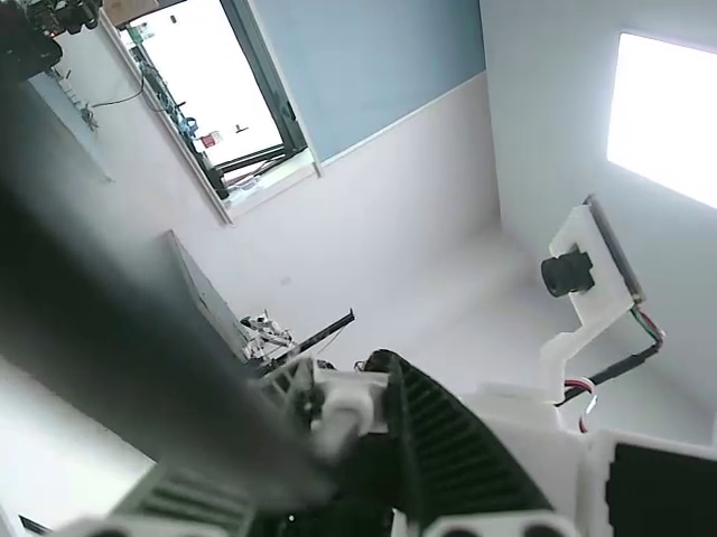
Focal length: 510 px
Question: Not the pixel distance, the real one: how far is the plug at x=344, y=406 from point x=325, y=128?
Answer: Roughly 2.31 m

Question: Pick the nearer of point x=453, y=103 and the plug at x=344, y=406.
Answer: The plug at x=344, y=406

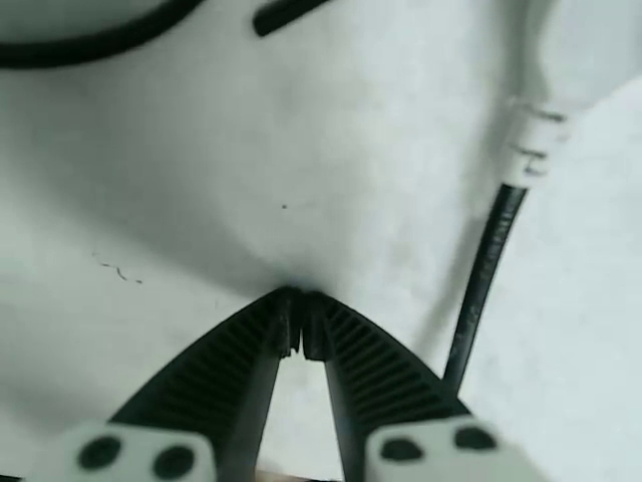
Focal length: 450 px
Question: Not the pixel distance, the real one: how far is point x=464, y=224 from point x=525, y=38?
Answer: Roughly 0.06 m

Question: Pick the nearer of the bare table at x=202, y=181 and point x=514, y=44.
Answer: Point x=514, y=44

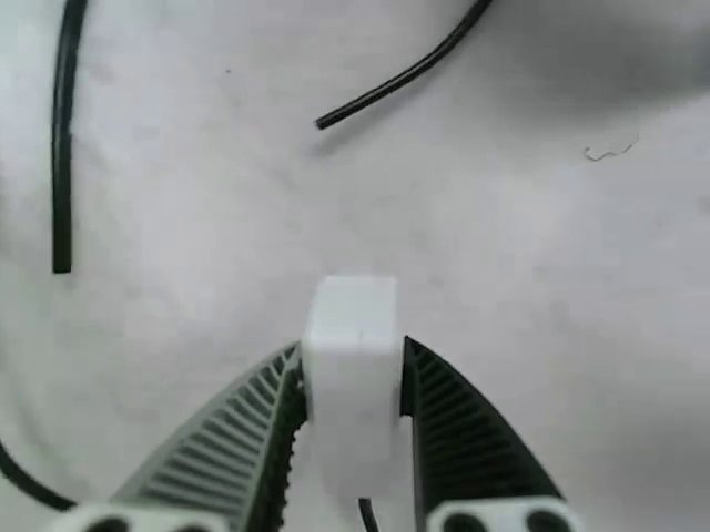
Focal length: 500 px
Question: Not the pixel distance, the real one: how far is the bench at x=555, y=278 from point x=575, y=115?
Answer: Roughly 0.05 m

Question: Pick the nearer of point x=59, y=21 and point x=688, y=486.
Answer: Point x=59, y=21

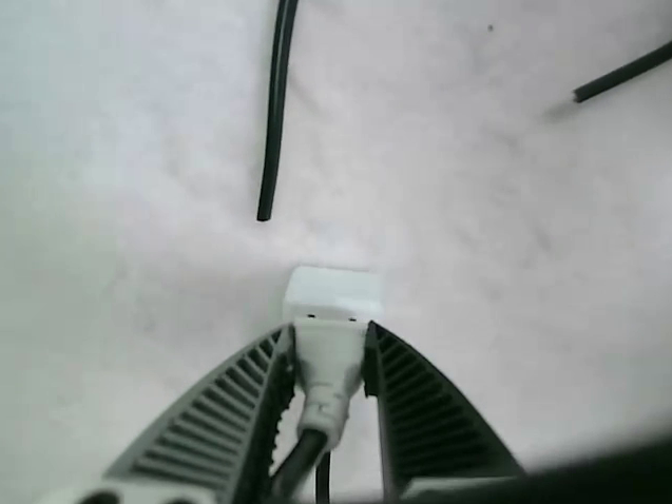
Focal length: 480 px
Question: Not the pixel distance, the real one: how far is the plug at x=325, y=367 from point x=476, y=20?
Answer: Roughly 0.09 m

Question: Pick the nearer of point x=569, y=127 and point x=75, y=463.
Answer: Point x=569, y=127

